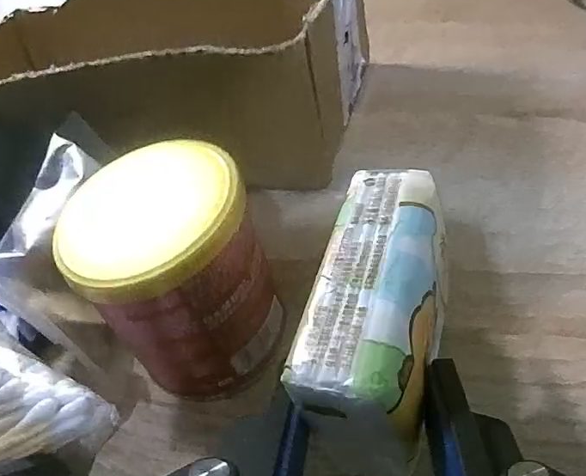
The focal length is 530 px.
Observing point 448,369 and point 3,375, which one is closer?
point 448,369

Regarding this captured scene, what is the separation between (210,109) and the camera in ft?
0.63

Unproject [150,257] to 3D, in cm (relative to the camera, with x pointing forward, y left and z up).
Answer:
(12.7, 3.5, -0.5)

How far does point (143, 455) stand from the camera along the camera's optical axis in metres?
0.16

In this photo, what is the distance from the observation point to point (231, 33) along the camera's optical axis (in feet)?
0.98

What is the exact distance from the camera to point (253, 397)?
6.41 inches

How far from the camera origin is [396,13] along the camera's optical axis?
33.4cm

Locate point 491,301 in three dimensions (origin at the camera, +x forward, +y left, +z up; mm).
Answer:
(165, -65, -21)

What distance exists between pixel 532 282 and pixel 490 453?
97 millimetres

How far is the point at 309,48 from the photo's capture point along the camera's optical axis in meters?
0.18

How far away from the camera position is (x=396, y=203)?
12.4 cm

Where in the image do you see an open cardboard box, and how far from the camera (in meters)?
(167,59), 0.179 meters

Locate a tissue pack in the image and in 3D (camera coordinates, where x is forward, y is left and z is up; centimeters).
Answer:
(374, 308), at (10.4, -1.6, -1.4)

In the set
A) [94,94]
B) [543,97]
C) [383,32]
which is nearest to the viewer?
[94,94]

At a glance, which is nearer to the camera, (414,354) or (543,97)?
(414,354)

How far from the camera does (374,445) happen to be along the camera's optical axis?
10.8cm

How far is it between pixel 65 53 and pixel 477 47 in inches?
11.00

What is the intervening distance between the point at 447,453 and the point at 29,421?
4.69 inches

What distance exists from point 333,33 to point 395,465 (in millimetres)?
164

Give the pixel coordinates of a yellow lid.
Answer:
(172,265)
